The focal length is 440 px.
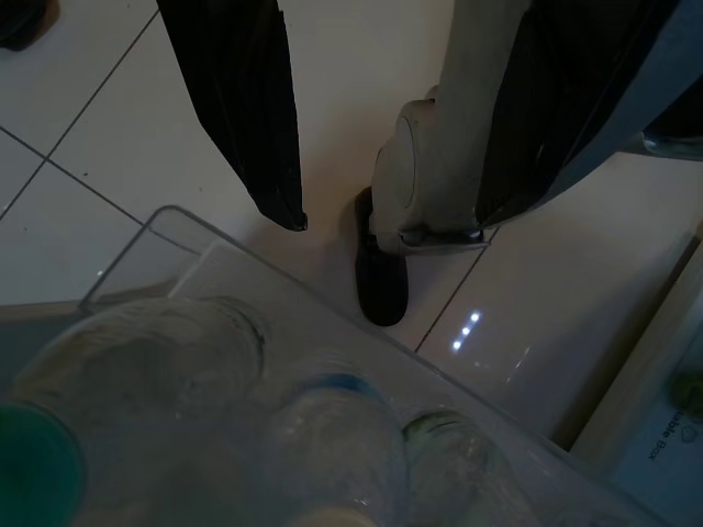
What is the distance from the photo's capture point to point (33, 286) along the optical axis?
60.2 cm

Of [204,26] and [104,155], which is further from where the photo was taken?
[104,155]

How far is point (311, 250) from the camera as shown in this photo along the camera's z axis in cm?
62.1

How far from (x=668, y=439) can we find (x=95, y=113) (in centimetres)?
85.4

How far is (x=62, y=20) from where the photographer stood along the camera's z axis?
0.589m

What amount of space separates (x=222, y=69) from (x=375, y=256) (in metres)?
0.538

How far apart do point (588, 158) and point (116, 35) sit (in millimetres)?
703

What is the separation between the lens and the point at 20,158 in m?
0.595

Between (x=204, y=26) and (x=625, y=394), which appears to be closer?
(x=204, y=26)

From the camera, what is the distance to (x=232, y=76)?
0.071 m

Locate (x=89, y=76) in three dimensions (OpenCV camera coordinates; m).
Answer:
(-0.363, -0.270, 0.594)

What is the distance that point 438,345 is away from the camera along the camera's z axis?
63.5cm

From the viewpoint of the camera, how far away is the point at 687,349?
1.850 ft

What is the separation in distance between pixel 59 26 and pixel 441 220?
629 millimetres

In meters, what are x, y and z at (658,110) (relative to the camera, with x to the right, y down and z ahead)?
(0.050, -0.026, 0.069)

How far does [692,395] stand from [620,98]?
0.623 metres

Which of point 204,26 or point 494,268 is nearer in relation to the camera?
point 204,26

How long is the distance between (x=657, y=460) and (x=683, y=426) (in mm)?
52

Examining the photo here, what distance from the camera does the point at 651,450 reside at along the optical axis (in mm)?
528

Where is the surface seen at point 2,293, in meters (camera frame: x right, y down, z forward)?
(-0.488, 0.031, 0.601)

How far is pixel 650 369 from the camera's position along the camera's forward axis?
0.588m
